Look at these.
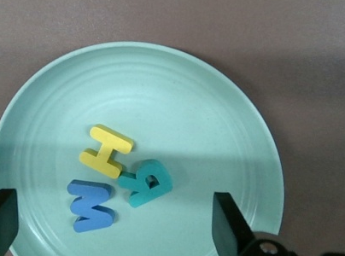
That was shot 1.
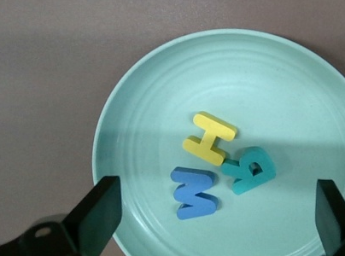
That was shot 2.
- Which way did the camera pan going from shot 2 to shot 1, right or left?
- right
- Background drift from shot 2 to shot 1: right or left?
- left
